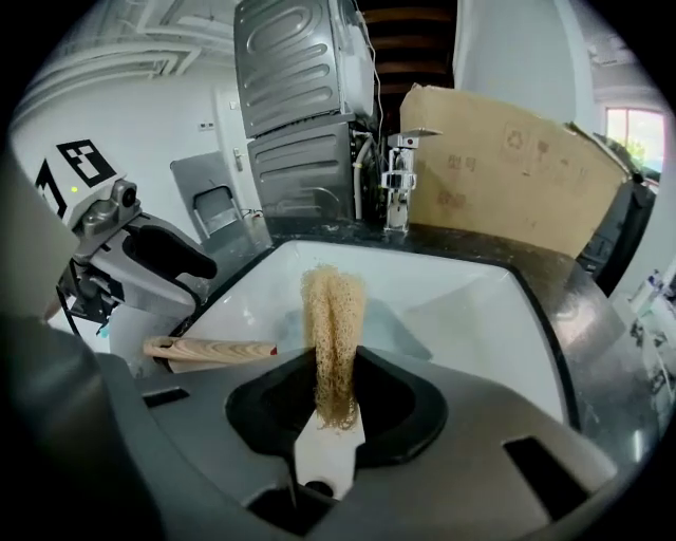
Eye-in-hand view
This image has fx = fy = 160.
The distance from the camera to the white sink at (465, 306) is 0.23 m.
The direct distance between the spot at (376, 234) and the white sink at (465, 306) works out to 0.21 m.
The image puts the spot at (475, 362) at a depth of 0.16 m.
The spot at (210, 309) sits 0.20 m from the camera.
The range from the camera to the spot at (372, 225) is 0.34 m.
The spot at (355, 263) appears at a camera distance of 0.32 m.
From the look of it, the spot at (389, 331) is 0.28 m from the camera.
